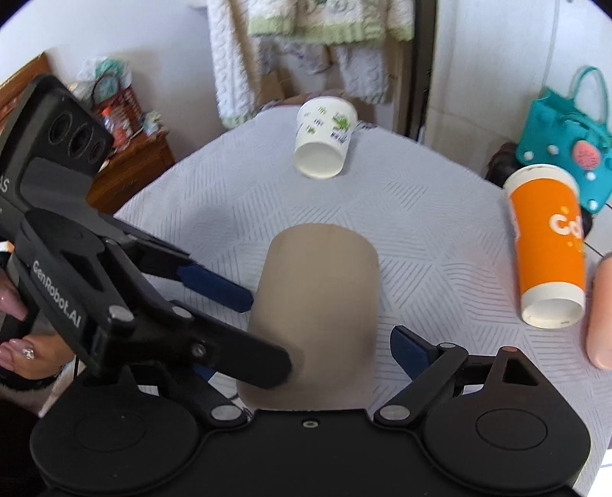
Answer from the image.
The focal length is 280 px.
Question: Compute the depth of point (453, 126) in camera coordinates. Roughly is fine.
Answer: 30 inches

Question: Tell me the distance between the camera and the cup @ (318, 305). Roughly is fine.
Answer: 5 inches

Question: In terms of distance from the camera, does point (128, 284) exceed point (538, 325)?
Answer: no

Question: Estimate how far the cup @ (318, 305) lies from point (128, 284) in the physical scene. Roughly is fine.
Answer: 3 inches

